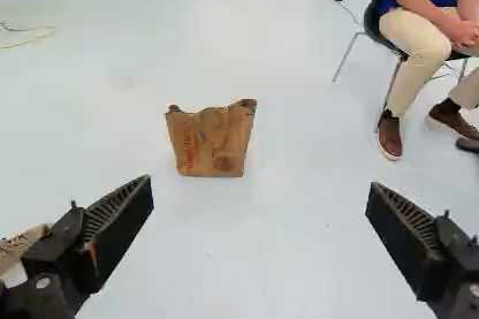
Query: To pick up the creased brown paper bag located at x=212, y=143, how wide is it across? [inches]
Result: Around 12.0 in across.
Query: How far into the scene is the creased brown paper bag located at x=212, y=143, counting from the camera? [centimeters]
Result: Somewhere near 108.9 cm.
